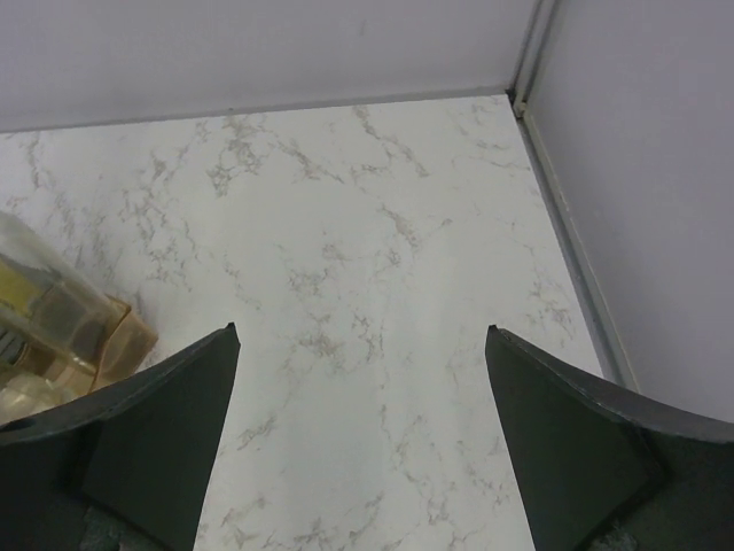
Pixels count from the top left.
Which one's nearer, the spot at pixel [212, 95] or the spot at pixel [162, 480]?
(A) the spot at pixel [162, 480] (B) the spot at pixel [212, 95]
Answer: A
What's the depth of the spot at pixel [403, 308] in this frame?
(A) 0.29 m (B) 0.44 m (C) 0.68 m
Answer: B
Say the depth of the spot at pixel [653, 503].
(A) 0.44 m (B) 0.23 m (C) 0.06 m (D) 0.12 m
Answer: C
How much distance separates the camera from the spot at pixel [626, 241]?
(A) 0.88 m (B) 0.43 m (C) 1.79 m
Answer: B
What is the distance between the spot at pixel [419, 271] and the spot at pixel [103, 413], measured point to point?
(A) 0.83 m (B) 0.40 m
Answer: B
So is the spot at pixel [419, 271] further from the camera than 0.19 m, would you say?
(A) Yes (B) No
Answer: A
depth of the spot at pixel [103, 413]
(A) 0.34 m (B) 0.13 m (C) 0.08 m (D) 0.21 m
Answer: C
